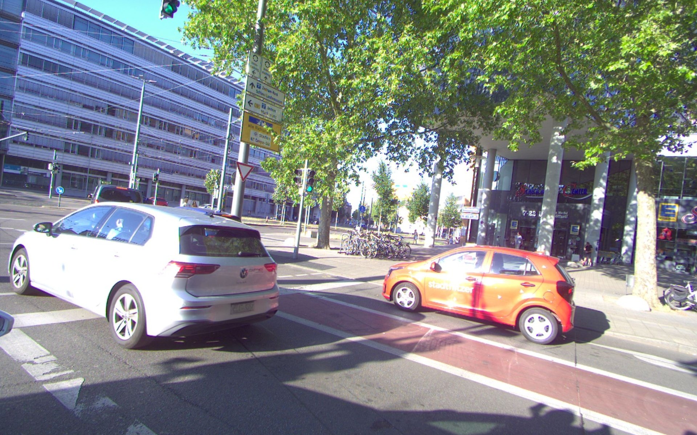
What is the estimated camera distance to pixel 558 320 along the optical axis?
5885 mm

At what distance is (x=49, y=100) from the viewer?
158ft

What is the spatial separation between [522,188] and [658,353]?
31.9 meters

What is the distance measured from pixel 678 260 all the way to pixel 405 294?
3566 centimetres

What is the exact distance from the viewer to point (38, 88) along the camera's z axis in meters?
47.1

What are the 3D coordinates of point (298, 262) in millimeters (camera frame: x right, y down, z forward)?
(-1803, 1203, 12544)

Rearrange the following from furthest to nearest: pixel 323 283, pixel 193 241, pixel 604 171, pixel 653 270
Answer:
pixel 604 171
pixel 653 270
pixel 323 283
pixel 193 241

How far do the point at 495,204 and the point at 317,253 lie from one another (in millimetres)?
29304

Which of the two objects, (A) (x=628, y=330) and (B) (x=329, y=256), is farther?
(B) (x=329, y=256)

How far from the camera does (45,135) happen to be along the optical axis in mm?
48146

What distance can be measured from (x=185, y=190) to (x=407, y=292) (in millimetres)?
66328

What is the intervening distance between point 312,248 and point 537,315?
41.6ft

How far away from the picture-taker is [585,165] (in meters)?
11.3

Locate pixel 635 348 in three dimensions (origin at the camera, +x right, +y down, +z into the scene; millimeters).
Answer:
(5214, 2143, 6547)

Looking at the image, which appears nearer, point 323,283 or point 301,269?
point 323,283

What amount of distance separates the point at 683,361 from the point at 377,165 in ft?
111

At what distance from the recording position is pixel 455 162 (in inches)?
891

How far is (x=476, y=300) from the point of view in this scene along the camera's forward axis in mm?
6538

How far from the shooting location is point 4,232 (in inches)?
426

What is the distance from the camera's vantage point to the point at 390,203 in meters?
37.8

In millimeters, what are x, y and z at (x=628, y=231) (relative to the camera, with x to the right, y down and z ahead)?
(24666, 356, 31711)

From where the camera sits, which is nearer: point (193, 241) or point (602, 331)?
point (193, 241)

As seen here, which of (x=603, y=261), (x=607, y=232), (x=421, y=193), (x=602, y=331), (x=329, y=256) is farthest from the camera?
(x=421, y=193)
